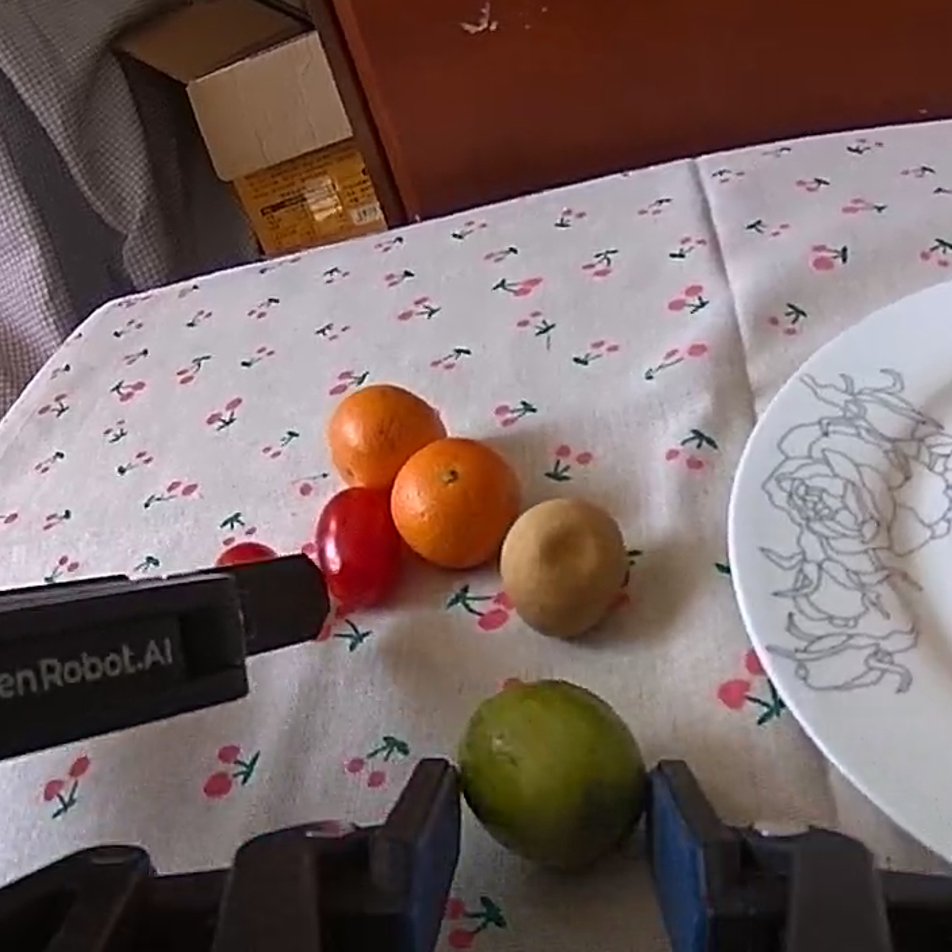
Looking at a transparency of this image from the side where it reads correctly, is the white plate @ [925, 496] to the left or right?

Right.

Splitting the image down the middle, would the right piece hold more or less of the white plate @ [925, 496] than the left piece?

More.

